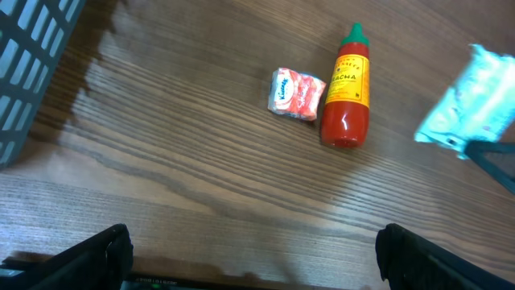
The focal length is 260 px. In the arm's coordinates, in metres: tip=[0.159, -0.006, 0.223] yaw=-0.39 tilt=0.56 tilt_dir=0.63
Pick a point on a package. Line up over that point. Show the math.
Package: pixel (298, 88)
Spot straight below the gripper: (196, 174)
Gap right in the image ≈ 0.124 m
Gap up in the image ≈ 0.112 m
Image right, in the arm's axes = (cos(yaw), sin(yaw)) = (cos(-0.39), sin(-0.39)) = (0.925, -0.380)
Image up, in the arm's axes = (-sin(yaw), cos(yaw)) = (0.380, 0.925)
Move = gap right · image right + gap up · image up = 0.124 · (0.925, -0.380) + 0.112 · (0.380, 0.925) = (0.157, 0.056) m
Goal = tip + move = (0.159, -0.006) + (0.157, 0.056) = (0.316, 0.050) m
Length of the move = √(0.157² + 0.056²) = 0.167 m
Lined up to begin with (within 0.02 m)? 0.167 ≥ 0.02, so no
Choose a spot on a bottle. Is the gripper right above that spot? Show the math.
Bottle: pixel (344, 128)
Spot straight below the gripper: (196, 174)
Gap right in the image ≈ 0.180 m
Gap up in the image ≈ 0.061 m
Image right, in the arm's axes = (cos(yaw), sin(yaw)) = (cos(-0.39), sin(-0.39)) = (0.925, -0.380)
Image up, in the arm's axes = (-sin(yaw), cos(yaw)) = (0.380, 0.925)
Move = gap right · image right + gap up · image up = 0.180 · (0.925, -0.380) + 0.061 · (0.380, 0.925) = (0.190, -0.012) m
Goal = tip + move = (0.159, -0.006) + (0.190, -0.012) = (0.349, -0.018) m
Length of the move = √(0.190² + (-0.012)²) = 0.190 m
Lined up (within 0.02 m)? 0.190 ≥ 0.02, so no
